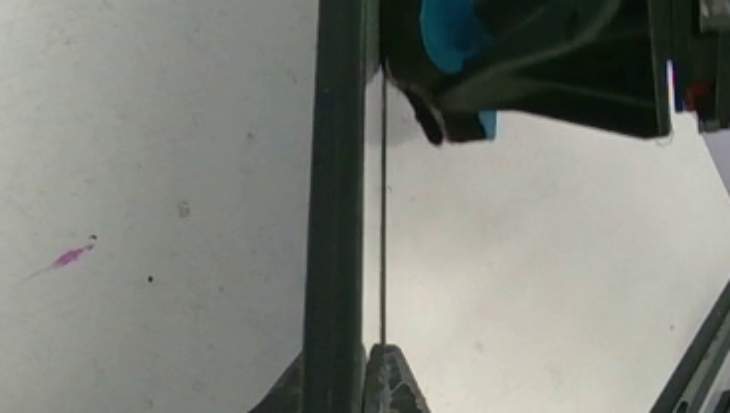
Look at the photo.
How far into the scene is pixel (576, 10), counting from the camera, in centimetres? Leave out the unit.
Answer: 23.9
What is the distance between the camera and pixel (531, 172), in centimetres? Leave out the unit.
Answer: 43.3
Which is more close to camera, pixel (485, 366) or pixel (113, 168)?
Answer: pixel (113, 168)
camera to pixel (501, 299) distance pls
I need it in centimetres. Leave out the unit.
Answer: 37.5
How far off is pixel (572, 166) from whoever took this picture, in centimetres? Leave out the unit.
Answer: 46.8
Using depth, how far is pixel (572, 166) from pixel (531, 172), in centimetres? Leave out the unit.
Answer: 4.6
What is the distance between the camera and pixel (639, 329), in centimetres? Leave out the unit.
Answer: 46.6
